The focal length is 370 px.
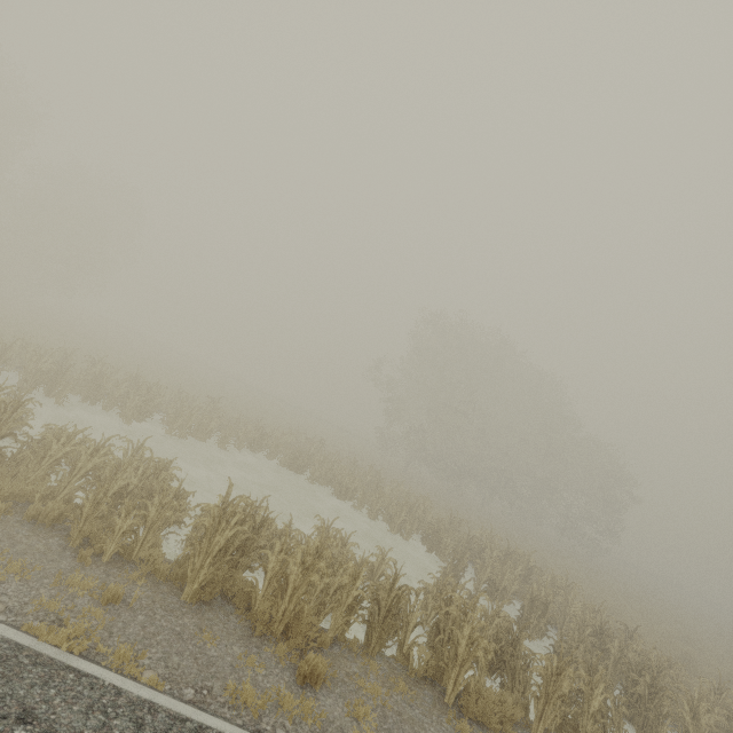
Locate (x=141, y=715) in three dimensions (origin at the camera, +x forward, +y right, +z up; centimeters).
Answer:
(444, -273, -423)

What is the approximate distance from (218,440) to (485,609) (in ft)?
48.6

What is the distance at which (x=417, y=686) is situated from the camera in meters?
7.46

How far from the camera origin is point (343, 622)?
7504 mm

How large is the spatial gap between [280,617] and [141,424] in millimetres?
14600

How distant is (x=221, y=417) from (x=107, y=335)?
95.8 feet

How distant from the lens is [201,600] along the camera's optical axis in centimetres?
709

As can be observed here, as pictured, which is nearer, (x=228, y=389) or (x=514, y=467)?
(x=514, y=467)

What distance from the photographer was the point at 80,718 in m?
4.11

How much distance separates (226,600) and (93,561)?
8.43 feet

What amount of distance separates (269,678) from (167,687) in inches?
65.1

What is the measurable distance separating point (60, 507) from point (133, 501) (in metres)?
1.69

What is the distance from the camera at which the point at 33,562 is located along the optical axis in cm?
618

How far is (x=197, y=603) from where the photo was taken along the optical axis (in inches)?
275

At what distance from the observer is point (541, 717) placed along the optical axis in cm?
766

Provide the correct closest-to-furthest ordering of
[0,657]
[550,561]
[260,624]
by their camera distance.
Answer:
[0,657] < [260,624] < [550,561]

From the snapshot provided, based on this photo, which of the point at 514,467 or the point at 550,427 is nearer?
the point at 550,427

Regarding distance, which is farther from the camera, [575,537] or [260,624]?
[575,537]

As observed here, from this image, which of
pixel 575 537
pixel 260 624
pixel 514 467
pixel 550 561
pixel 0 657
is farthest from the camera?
pixel 514 467
